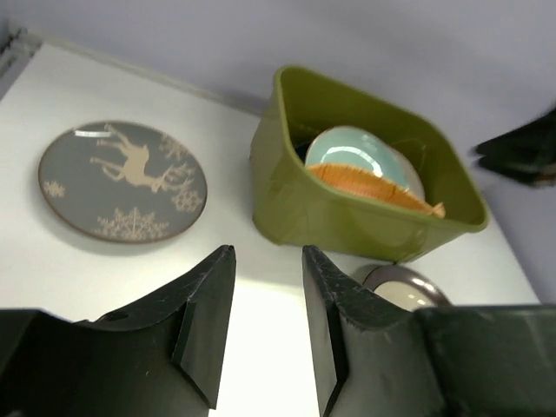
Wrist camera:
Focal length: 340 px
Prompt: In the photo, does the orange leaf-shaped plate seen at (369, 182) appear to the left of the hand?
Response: no

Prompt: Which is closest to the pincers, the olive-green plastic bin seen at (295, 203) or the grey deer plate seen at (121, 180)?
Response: the olive-green plastic bin

